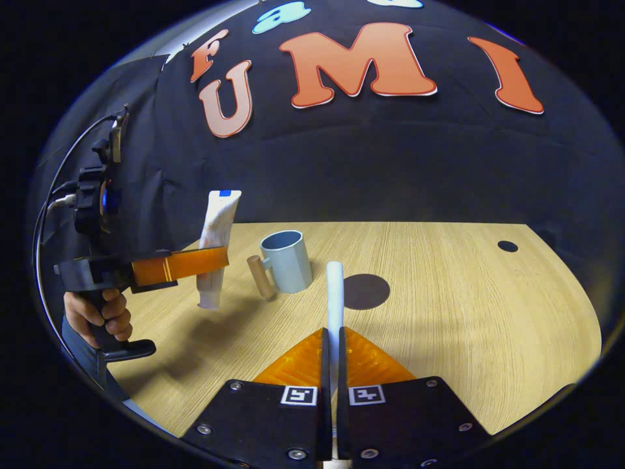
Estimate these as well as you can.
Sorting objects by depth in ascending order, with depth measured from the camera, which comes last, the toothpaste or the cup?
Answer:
the cup
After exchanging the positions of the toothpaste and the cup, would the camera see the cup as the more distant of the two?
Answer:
no
